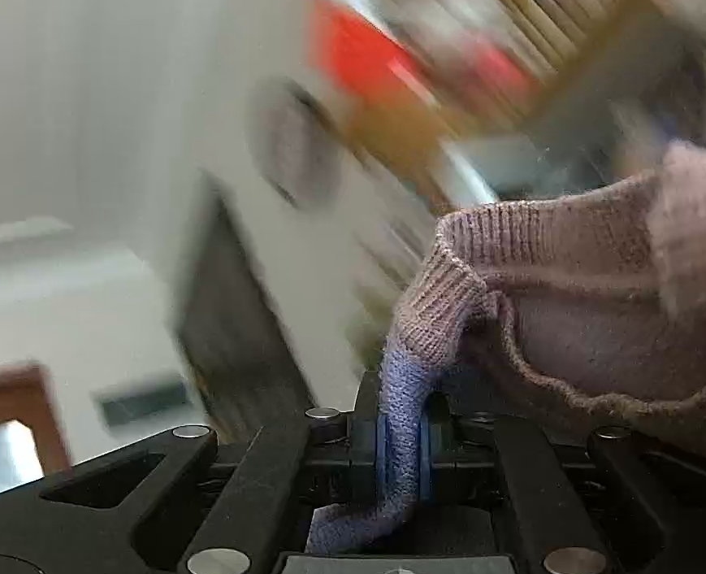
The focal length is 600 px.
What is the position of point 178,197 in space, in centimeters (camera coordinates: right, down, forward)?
(-73.6, -36.8, 246.0)

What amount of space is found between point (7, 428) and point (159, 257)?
116.9 centimetres

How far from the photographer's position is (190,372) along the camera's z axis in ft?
9.602

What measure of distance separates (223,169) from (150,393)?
4.653ft

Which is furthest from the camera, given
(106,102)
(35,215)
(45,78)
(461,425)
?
(35,215)

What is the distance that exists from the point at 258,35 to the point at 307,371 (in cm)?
97.4

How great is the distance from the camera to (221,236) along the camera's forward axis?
6.968 ft

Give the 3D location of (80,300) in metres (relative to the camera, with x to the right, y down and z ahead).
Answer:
(-1.410, 0.086, 2.917)

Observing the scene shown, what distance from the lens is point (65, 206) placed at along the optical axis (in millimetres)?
2518

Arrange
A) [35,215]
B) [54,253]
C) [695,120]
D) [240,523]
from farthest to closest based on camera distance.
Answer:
[54,253] → [35,215] → [695,120] → [240,523]

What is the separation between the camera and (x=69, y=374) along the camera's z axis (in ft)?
9.079

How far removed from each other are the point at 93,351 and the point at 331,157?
2.030 meters

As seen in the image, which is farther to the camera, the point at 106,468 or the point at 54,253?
the point at 54,253

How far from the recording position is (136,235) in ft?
9.519

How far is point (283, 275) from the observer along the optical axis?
176.5 centimetres

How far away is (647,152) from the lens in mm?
504

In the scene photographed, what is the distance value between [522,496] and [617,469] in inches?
0.63

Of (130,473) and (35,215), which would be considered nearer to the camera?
(130,473)

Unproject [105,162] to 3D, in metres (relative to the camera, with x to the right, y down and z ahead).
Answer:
(-1.045, -0.505, 2.361)

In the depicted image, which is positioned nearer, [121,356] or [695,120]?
[695,120]

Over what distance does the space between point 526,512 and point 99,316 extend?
3.149m

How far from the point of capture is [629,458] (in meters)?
0.079

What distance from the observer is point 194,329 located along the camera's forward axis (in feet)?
8.810
